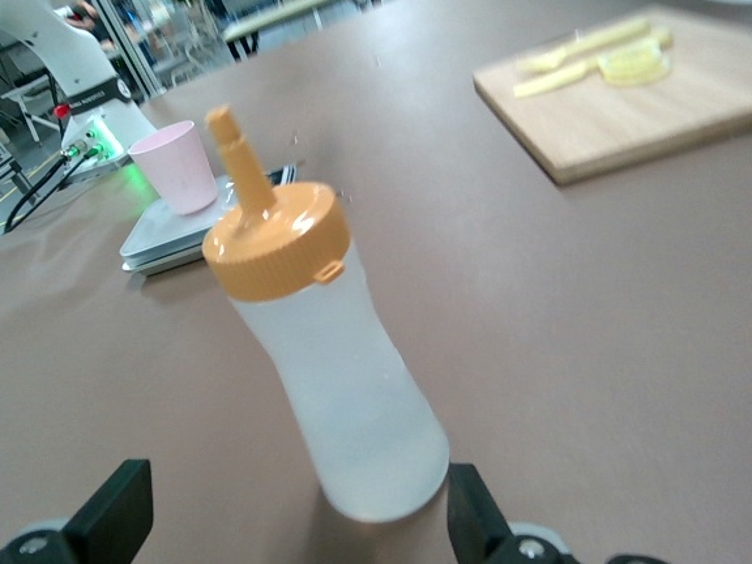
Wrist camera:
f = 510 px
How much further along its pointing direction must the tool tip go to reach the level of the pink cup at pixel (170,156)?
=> About 371 mm, forward only.
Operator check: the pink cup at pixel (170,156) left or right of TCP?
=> I'm going with left.
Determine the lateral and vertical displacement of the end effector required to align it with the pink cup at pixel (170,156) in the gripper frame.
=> Go 156 mm to the left and 154 mm up.
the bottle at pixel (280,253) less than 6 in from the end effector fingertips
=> yes
